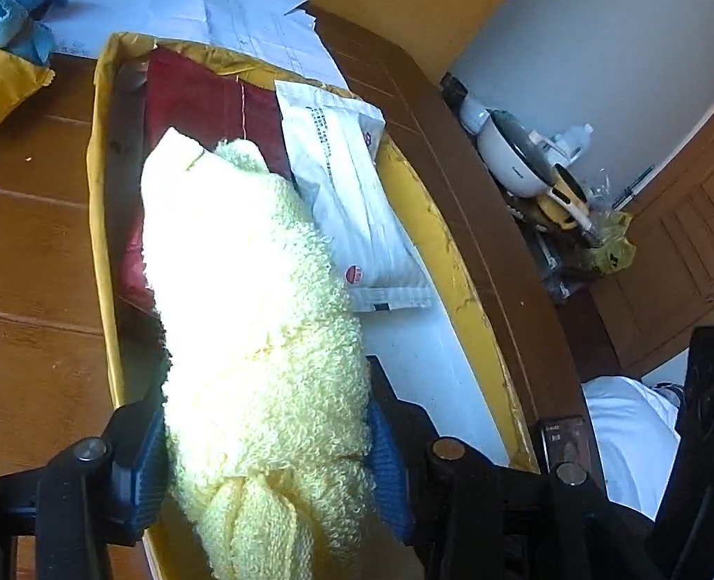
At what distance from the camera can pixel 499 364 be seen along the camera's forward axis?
22.3 cm

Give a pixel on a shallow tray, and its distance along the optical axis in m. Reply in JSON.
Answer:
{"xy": [474, 302], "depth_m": 0.237}

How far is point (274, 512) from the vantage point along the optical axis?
76 millimetres

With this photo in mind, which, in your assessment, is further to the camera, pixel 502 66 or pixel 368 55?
pixel 502 66

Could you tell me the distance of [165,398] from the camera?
90mm

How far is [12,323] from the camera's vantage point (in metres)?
0.124

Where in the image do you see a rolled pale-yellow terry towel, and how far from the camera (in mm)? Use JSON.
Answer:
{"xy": [255, 330], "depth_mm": 95}

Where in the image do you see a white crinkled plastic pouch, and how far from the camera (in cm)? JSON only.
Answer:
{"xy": [348, 191], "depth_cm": 20.8}

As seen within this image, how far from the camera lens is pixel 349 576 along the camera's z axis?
0.083m

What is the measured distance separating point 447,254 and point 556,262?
1601 millimetres

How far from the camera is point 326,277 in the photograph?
0.111 metres

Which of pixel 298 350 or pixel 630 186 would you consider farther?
pixel 630 186

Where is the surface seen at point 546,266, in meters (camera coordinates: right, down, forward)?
(0.800, -0.085, 1.669)

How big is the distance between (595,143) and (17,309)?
228.7 centimetres

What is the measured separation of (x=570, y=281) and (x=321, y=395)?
201.2cm

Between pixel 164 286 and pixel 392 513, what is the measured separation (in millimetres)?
78

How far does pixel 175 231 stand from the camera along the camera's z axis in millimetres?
105

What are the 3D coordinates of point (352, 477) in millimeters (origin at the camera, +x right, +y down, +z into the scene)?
(0, 42, 90)

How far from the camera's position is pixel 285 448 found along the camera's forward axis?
0.085 metres

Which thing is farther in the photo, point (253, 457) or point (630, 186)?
point (630, 186)
